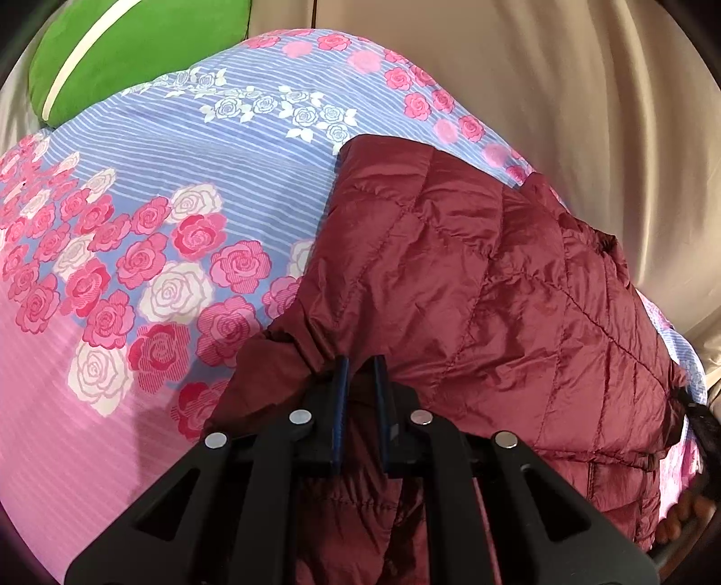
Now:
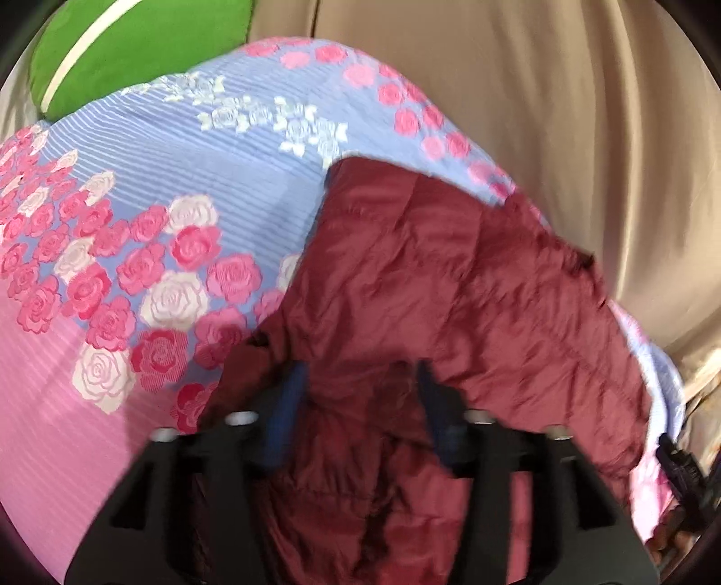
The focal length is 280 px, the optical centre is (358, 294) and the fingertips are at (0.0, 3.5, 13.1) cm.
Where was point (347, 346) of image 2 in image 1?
[373, 338]
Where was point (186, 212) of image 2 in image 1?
[189, 202]
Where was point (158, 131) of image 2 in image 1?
[160, 127]
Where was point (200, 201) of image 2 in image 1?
[204, 190]
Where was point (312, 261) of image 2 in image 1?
[327, 248]
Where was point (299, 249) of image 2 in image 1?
[312, 235]
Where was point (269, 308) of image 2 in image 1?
[279, 297]
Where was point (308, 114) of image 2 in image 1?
[314, 100]
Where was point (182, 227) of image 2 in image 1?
[185, 217]
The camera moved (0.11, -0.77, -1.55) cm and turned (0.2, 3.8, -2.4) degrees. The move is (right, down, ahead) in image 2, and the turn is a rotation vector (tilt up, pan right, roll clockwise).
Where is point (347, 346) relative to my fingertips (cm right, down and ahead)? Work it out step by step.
In image 1: (373, 338)
Lens distortion: small
Corrected for the turn = (373, 338) rotated by (-0.2, -3.8, 2.4) degrees = (353, 339)
Parallax in y = 339 − 346 = -7 px, too small to triangulate
Depth by eye ≈ 13.0 cm
Right of the camera = (x − centre x) × depth / focal length = (347 − 358) × 13.0 / 280 = -0.5 cm
Down from the camera = (y − centre y) × depth / focal length = (346 − 294) × 13.0 / 280 = 2.4 cm
From the fingertips = (right, down, depth) − fingertips = (-0.5, 2.4, 13.0) − (0.0, 3.5, 13.1) = (-0.5, -1.1, -0.1) cm
Between the fingers? yes
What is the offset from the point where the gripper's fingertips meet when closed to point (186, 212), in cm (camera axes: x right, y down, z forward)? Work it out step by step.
In image 1: (189, 202)
Lens distortion: too large to triangulate
Depth by eye ≈ 15.2 cm
Right of the camera ≈ -11.3 cm
Down from the camera ≈ -5.3 cm
From the fingertips = (right, down, depth) − fingertips = (-11.3, -5.3, 15.2) − (0.0, 3.5, 13.1) = (-11.3, -8.8, 2.1) cm
Between the fingers? no
